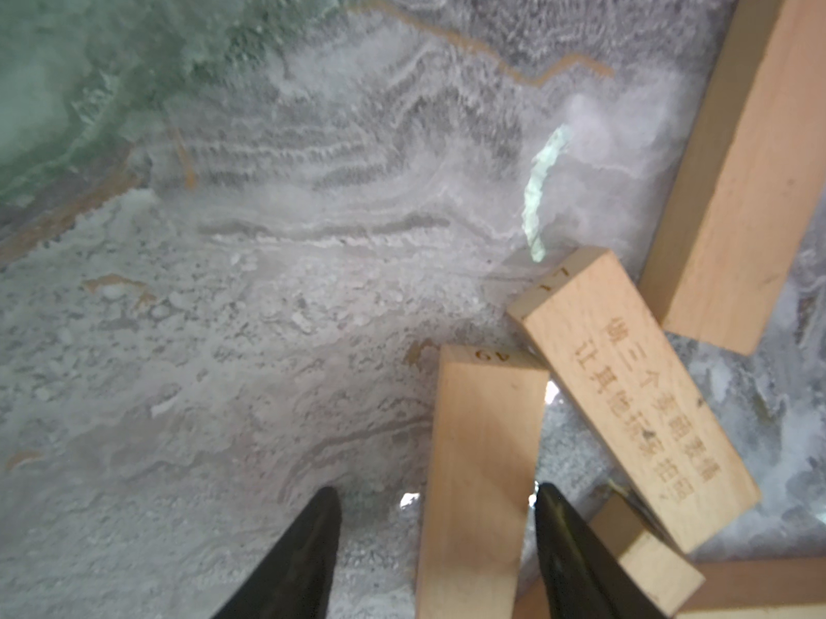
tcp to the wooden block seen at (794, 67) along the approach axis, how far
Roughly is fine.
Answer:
Looks like 2 cm.
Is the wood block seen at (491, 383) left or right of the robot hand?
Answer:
Should be right.
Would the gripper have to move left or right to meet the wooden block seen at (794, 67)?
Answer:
Hmm, right.
